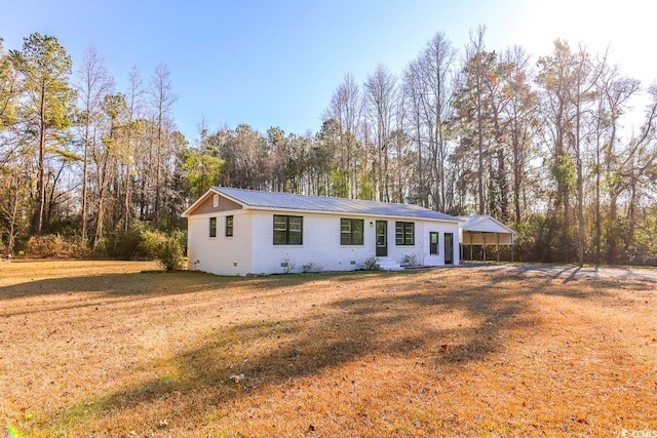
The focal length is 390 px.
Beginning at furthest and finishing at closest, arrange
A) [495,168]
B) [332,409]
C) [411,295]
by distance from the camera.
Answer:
[495,168], [411,295], [332,409]

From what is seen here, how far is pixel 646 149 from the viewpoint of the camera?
26.5m

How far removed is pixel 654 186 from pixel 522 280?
1897cm

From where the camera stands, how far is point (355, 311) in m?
7.98

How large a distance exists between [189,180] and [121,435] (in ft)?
114

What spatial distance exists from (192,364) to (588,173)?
103 ft

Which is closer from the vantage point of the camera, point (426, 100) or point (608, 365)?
point (608, 365)

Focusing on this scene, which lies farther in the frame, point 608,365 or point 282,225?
point 282,225

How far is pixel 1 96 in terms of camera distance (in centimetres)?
2464

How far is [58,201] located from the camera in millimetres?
32625

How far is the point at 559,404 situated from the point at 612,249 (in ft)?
87.3

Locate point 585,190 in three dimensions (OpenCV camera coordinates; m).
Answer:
(18.68, -2.09, 28.25)

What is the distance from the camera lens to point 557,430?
3074 millimetres

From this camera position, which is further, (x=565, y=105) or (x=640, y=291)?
(x=565, y=105)

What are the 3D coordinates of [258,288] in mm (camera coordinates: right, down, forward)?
(-2090, 2075, 11562)

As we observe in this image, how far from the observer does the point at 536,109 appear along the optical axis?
3091cm

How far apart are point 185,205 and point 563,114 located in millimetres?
31957

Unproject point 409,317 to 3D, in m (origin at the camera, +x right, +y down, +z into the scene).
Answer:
(1.52, 1.85, 7.32)

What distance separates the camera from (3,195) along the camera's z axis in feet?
89.2

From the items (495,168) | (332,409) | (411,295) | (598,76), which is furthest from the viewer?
(495,168)

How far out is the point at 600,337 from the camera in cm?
585

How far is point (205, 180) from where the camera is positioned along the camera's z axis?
35.6m

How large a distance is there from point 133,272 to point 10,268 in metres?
6.71
